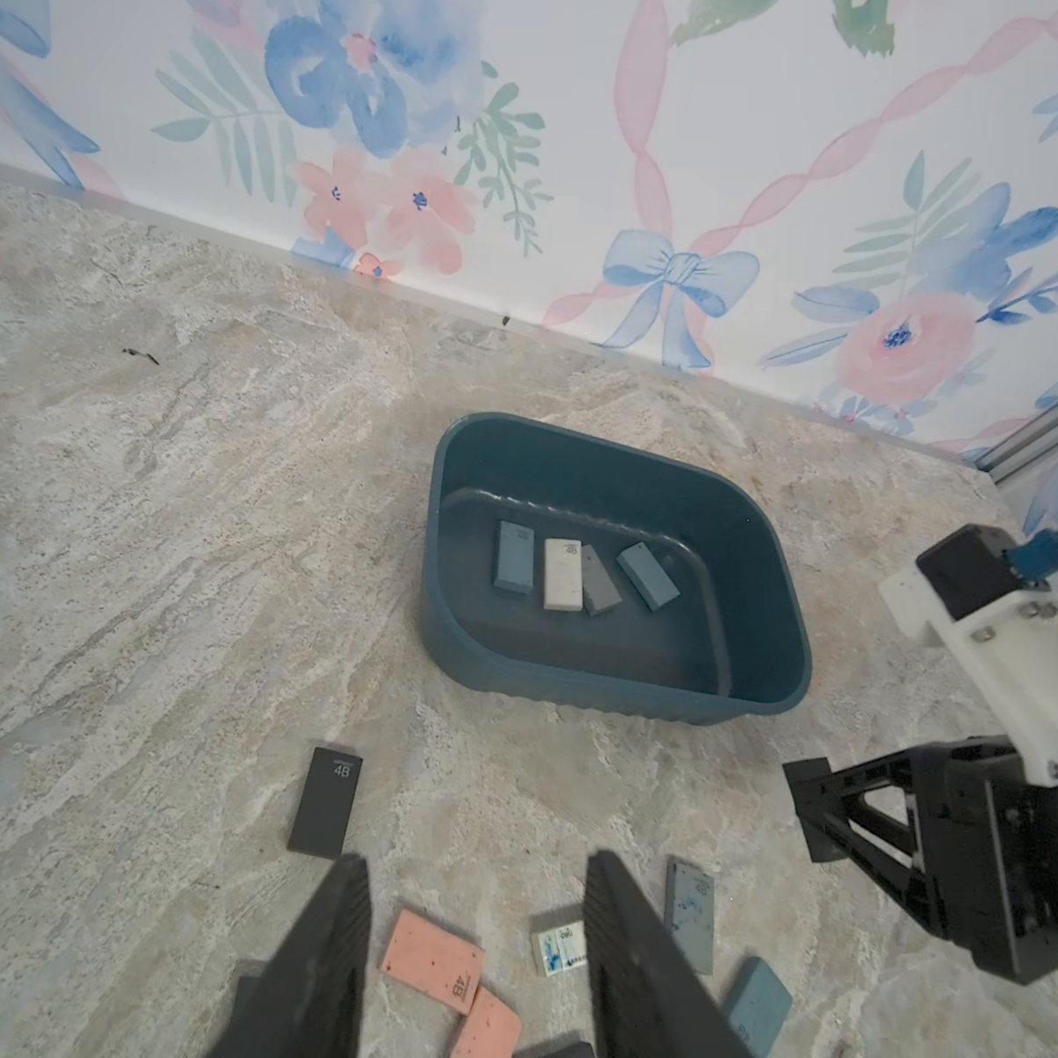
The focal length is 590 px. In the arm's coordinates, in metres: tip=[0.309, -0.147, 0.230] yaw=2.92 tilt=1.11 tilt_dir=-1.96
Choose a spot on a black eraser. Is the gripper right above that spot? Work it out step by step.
Black eraser: at (331, 780)
Spot straight below the gripper: (319, 946)
Offset right in the image ≈ -0.006 m (measured parallel to the ground, though from here the point appears right of the landing spot)
Offset up in the image ≈ 0.063 m
Image right, in the arm's axes = (cos(yaw), sin(yaw)) = (cos(2.92), sin(2.92)) = (-0.976, 0.220)
Image up, in the arm's axes = (-sin(yaw), cos(yaw)) = (-0.220, -0.976)
Move = offset right * image right + offset up * image up = -0.006 * (-0.976, 0.220) + 0.063 * (-0.220, -0.976) = (-0.008, -0.063) m
Target = tip + move = (0.309, -0.147) + (-0.008, -0.063) = (0.301, -0.210) m
Distance to move = sqrt((-0.008)^2 + (-0.063)^2) = 0.064 m
Lined up (within 0.02 m)? 0.064 >= 0.02, so no
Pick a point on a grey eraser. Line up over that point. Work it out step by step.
Grey eraser: at (637, 560)
Spot straight below the gripper: (319, 946)
Offset right in the image ≈ 0.187 m
Offset up in the image ≈ 0.221 m
Image right, in the arm's axes = (cos(yaw), sin(yaw)) = (cos(2.92), sin(2.92)) = (-0.976, 0.220)
Image up, in the arm's axes = (-sin(yaw), cos(yaw)) = (-0.220, -0.976)
Move = offset right * image right + offset up * image up = 0.187 * (-0.976, 0.220) + 0.221 * (-0.220, -0.976) = (-0.231, -0.175) m
Target = tip + move = (0.309, -0.147) + (-0.231, -0.175) = (0.078, -0.322) m
Distance to move = sqrt((-0.231)^2 + (-0.175)^2) = 0.290 m
Lined up before moving (within 0.02 m)? 0.290 >= 0.02, so no
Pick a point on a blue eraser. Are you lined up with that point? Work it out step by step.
Blue eraser: at (760, 1001)
Spot straight below the gripper: (319, 946)
Offset right in the image ≈ 0.225 m
Offset up in the image ≈ -0.019 m
Image right, in the arm's axes = (cos(yaw), sin(yaw)) = (cos(2.92), sin(2.92)) = (-0.976, 0.220)
Image up, in the arm's axes = (-sin(yaw), cos(yaw)) = (-0.220, -0.976)
Move = offset right * image right + offset up * image up = 0.225 * (-0.976, 0.220) + (-0.019) * (-0.220, -0.976) = (-0.215, 0.068) m
Target = tip + move = (0.309, -0.147) + (-0.215, 0.068) = (0.094, -0.079) m
Distance to move = sqrt((-0.215)^2 + 0.068^2) = 0.225 m
Lined up (within 0.02 m)? 0.225 >= 0.02, so no
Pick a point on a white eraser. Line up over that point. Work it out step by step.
White eraser: at (560, 548)
Spot straight below the gripper: (319, 946)
Offset right in the image ≈ 0.123 m
Offset up in the image ≈ 0.211 m
Image right, in the arm's axes = (cos(yaw), sin(yaw)) = (cos(2.92), sin(2.92)) = (-0.976, 0.220)
Image up, in the arm's axes = (-sin(yaw), cos(yaw)) = (-0.220, -0.976)
Move = offset right * image right + offset up * image up = 0.123 * (-0.976, 0.220) + 0.211 * (-0.220, -0.976) = (-0.166, -0.179) m
Target = tip + move = (0.309, -0.147) + (-0.166, -0.179) = (0.143, -0.326) m
Distance to move = sqrt((-0.166)^2 + (-0.179)^2) = 0.244 m
Lined up before moving (within 0.02 m)? 0.244 >= 0.02, so no
